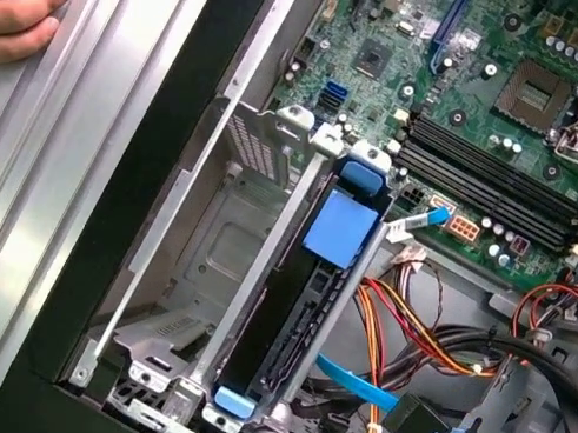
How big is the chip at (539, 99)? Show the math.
Real size ≈ 4.1 cm
Edge pixels: (507, 81), (559, 111)
Apparent size = √((559 - 507)² + (111 - 81)²) = 60 px
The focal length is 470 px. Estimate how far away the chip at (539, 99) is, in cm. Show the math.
Distance = focal length × real size / apparent size = 470 × 4.1 / 60 = 32.1 cm
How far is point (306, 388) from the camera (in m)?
0.286
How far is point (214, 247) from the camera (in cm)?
34.3
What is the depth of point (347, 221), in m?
0.187
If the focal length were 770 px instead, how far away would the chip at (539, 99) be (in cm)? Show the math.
Distance = focal length × real size / apparent size = 770 × 4.1 / 60 = 52.6 cm
